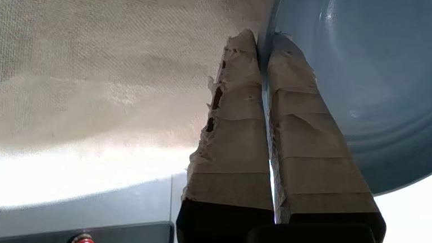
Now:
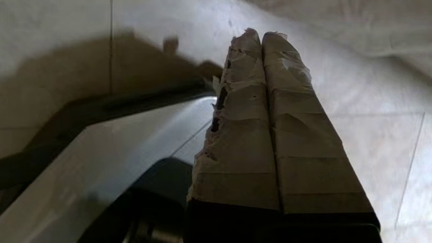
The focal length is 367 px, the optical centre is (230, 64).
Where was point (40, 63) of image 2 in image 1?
out of view
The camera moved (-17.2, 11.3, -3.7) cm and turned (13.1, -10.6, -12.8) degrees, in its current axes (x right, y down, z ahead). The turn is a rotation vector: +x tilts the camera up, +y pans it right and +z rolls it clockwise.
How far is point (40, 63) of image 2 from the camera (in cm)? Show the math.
Same point in image 1: out of view, so can't triangulate
Depth ≈ 59.1 cm
